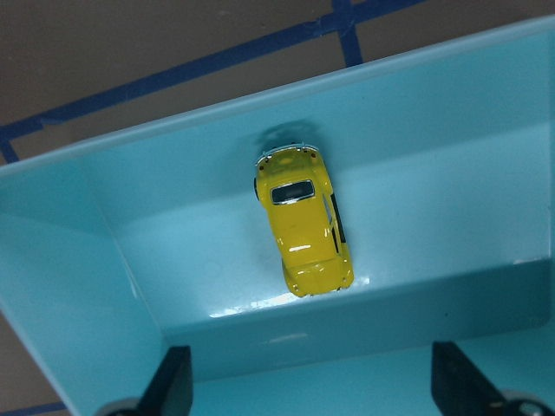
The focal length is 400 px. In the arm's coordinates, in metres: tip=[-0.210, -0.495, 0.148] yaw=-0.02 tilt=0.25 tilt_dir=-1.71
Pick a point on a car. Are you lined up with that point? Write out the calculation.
Car: at (293, 190)
Where the gripper would land: (302, 247)
Gap right in the image ≈ -0.006 m
Gap up in the image ≈ 0.039 m
Image right, in the arm's axes = (cos(yaw), sin(yaw)) = (cos(-0.02), sin(-0.02)) = (1.000, -0.020)
Image up, in the arm's axes = (-sin(yaw), cos(yaw)) = (0.020, 1.000)
Move = gap right * image right + gap up * image up = -0.006 * (1.000, -0.020) + 0.039 * (0.020, 1.000) = (-0.005, 0.039) m
Goal = tip + move = (-0.210, -0.495) + (-0.005, 0.039) = (-0.215, -0.456) m
Length of the move = sqrt((-0.005)^2 + 0.039^2) = 0.039 m
Lined up (within 0.02 m)? 0.039 >= 0.02, so no
